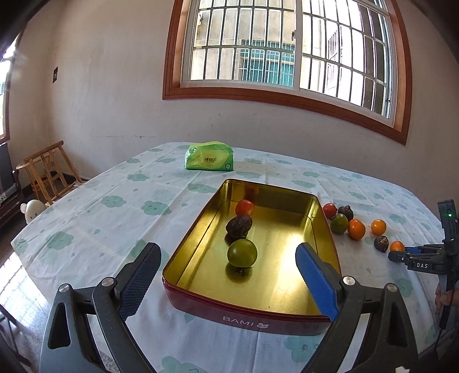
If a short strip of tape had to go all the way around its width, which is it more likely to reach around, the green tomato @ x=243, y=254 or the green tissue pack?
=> the green tomato
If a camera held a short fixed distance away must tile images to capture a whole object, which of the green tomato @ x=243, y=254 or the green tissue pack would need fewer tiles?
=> the green tomato
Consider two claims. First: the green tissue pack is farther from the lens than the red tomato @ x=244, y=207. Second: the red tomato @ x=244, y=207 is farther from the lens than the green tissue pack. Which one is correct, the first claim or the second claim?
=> the first claim
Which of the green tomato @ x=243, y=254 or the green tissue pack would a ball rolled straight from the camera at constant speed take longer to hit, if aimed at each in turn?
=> the green tissue pack
